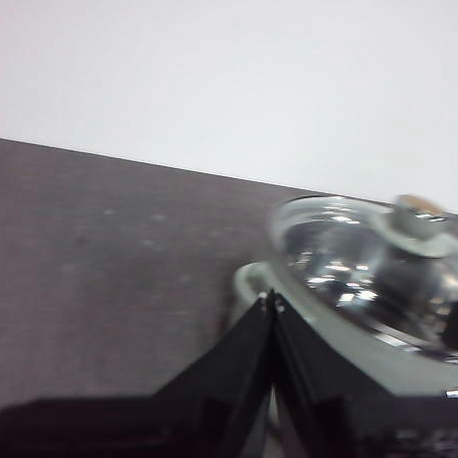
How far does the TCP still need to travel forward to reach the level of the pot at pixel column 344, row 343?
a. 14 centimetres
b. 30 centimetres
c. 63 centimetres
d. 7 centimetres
a. 14 centimetres

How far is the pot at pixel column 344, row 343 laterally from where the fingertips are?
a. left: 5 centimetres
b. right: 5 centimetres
b. right: 5 centimetres

